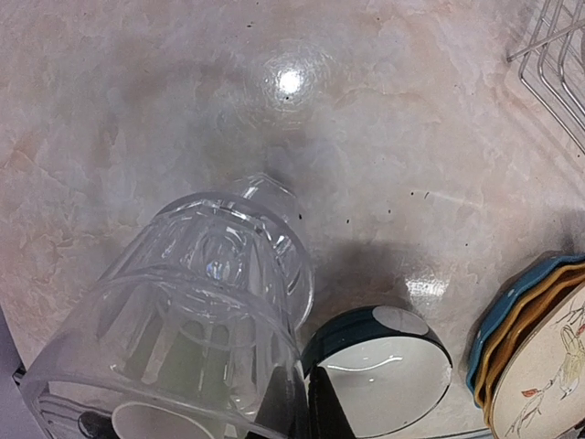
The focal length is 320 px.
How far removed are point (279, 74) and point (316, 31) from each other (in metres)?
0.039

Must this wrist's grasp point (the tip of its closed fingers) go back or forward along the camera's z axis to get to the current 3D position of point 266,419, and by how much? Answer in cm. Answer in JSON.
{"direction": "back", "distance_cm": 2.9}

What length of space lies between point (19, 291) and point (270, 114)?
32.0cm

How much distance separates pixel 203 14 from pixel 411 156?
0.175m

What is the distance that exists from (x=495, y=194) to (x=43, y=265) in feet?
1.328

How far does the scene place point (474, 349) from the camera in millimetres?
248

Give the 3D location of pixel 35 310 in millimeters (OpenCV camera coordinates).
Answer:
(-279, 97, 261)

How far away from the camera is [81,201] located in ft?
0.735

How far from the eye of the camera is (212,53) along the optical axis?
192 mm

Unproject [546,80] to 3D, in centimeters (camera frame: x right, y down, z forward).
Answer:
(20.6, -11.4, 18.9)

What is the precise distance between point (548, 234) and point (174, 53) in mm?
340

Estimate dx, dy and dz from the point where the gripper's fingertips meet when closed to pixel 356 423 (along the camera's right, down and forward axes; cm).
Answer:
(5.0, 11.3, 12.7)

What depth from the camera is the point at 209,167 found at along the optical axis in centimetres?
21.6

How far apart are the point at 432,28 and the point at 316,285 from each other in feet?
0.683

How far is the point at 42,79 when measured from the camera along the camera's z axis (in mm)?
192

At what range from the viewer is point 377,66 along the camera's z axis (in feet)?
0.635

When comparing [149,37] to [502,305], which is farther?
[502,305]

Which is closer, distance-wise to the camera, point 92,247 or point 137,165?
point 137,165

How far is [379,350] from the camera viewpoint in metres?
0.237

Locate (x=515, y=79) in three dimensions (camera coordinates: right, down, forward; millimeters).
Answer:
(171, -108, 191)

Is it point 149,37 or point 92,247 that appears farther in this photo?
point 92,247

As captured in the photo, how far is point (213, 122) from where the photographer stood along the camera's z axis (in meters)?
0.206

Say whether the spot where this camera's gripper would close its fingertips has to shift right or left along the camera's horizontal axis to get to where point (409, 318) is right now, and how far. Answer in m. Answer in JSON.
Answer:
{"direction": "right", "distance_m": 0.078}

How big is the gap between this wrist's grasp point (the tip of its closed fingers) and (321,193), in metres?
0.145

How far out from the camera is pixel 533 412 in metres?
0.219

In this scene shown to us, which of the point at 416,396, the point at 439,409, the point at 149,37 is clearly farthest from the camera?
the point at 439,409

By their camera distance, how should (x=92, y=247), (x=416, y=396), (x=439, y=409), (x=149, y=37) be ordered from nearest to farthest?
(x=149, y=37)
(x=416, y=396)
(x=92, y=247)
(x=439, y=409)
